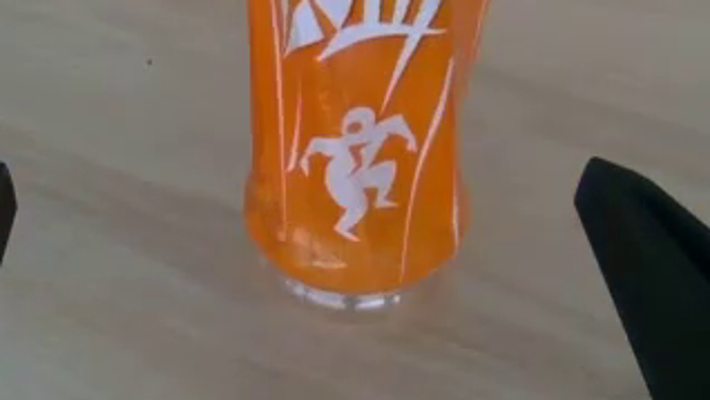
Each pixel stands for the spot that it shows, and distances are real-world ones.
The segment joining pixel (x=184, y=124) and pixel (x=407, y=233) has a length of 13.6 cm.
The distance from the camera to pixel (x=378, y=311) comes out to 23.8 cm.
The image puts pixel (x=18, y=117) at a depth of 30.7 cm.
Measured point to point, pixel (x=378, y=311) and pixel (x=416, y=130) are 7.2 cm apart.
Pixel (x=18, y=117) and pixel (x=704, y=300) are 28.8 cm apart.
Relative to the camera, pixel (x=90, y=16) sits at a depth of 37.0 cm.
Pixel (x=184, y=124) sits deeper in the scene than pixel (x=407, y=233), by 9.5 cm.
